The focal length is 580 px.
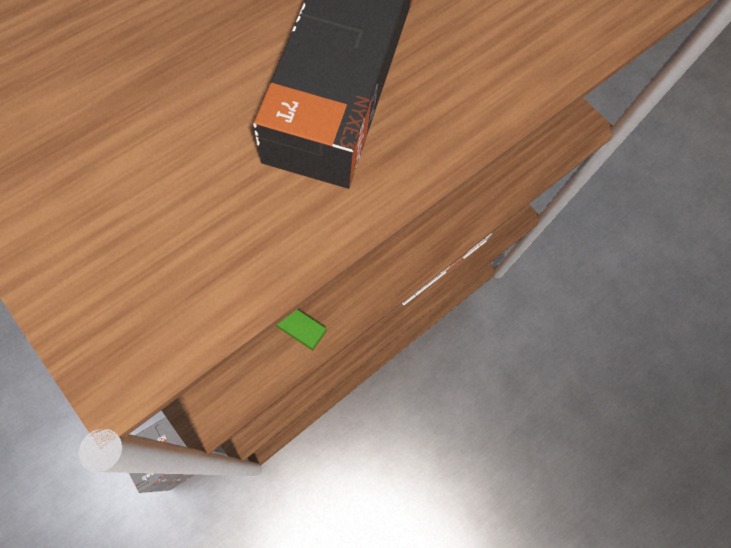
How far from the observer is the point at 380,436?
0.89m

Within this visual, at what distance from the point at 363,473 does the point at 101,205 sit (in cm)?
67.9

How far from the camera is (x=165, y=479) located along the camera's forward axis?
0.73 meters

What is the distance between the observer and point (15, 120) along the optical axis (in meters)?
0.30

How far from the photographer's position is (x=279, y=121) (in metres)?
0.27

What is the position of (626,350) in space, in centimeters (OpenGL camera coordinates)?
(43.6, -12.7, -96.3)

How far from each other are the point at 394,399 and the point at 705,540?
51.3 cm

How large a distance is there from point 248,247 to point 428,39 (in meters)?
0.17

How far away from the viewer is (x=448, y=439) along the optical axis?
2.932 ft

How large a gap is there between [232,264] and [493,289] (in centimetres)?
75.1

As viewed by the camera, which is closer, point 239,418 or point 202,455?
point 202,455

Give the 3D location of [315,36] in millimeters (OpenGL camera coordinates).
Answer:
(-25, 119, -290)

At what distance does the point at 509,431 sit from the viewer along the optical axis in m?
0.90

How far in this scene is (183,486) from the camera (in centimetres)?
84.4

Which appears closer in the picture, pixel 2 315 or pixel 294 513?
pixel 294 513

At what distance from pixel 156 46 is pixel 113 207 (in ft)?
0.34

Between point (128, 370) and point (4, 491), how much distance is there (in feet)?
2.43

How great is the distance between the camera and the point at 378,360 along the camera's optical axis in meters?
0.92

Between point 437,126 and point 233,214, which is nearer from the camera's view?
point 233,214

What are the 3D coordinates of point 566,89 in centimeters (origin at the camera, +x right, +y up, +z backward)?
(11.8, 10.8, -33.8)

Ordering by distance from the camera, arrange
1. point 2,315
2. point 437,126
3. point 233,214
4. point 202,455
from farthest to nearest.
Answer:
point 2,315 > point 202,455 > point 437,126 > point 233,214

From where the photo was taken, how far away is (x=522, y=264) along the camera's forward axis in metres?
1.00

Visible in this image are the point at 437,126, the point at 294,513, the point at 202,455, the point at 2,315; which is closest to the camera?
the point at 437,126
